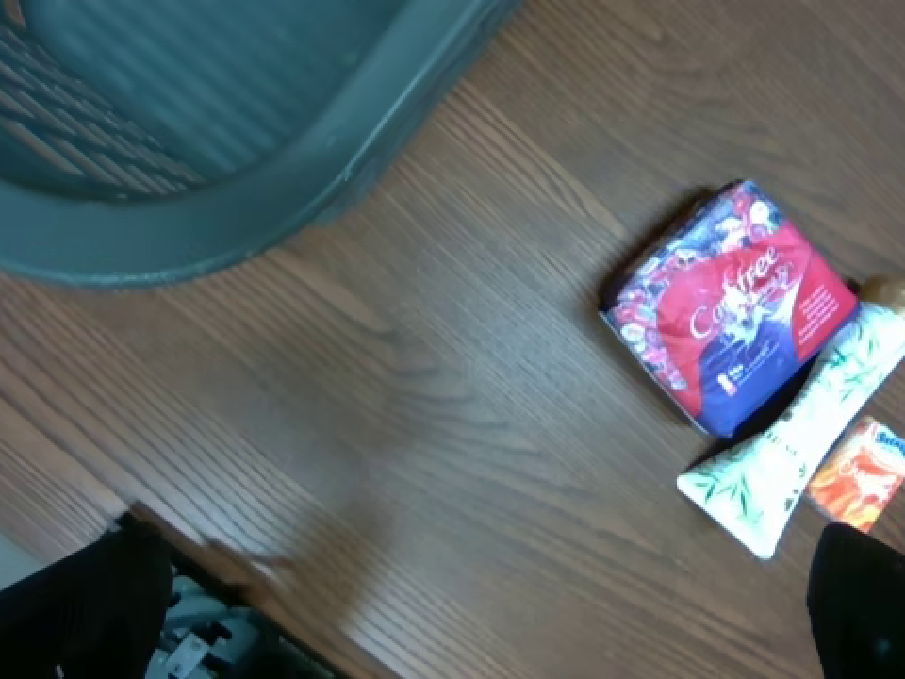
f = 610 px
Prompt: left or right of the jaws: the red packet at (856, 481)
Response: My answer: right.

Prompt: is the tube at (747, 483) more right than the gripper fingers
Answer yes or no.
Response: yes

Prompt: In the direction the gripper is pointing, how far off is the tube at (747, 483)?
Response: 25.1cm.

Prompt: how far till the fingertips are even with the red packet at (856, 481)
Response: 26.9cm more.

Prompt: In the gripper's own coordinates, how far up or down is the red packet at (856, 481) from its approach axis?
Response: Move the gripper 20.4cm down.

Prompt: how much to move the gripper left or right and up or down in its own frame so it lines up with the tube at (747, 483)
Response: Move the gripper 17.7cm right and 19.0cm down.

